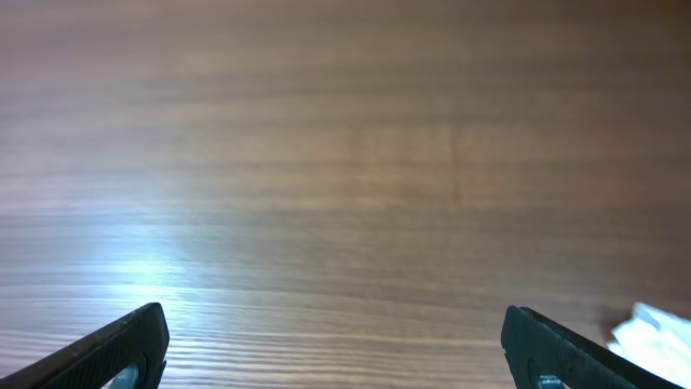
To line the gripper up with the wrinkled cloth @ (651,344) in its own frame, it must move 14.6 cm down.
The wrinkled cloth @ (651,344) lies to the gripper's right.
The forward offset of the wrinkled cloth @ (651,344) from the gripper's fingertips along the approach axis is 12.6 cm.
